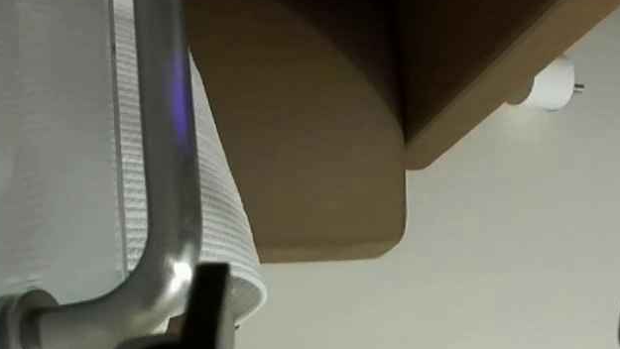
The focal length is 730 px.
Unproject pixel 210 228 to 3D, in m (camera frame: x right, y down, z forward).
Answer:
(-0.090, 0.049, 0.655)

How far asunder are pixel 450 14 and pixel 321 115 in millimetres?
238

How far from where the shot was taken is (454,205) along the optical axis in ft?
4.670

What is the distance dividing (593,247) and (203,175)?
1052 millimetres

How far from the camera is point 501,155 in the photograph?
1.505 m

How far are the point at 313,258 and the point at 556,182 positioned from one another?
0.592m

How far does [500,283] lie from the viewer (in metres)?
1.388

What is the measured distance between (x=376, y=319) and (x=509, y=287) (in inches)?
11.35

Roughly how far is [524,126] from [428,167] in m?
0.264

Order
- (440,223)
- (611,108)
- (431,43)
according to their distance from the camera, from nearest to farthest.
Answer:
(431,43)
(440,223)
(611,108)

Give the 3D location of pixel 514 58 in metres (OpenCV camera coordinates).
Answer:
(0.266, -0.150, 0.968)

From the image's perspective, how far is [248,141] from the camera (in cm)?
106.0

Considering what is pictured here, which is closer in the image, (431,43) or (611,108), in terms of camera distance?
(431,43)

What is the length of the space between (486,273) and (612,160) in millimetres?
433

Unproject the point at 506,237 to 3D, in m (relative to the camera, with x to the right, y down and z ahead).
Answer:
(0.385, 0.125, 1.430)

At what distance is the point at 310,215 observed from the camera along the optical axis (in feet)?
3.753

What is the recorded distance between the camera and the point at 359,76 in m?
1.149

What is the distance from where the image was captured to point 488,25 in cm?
96.6

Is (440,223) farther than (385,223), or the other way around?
(440,223)

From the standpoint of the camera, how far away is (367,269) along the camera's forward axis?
1.313m

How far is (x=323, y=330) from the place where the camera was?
124.0 cm

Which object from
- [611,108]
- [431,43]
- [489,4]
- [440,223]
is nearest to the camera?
[489,4]
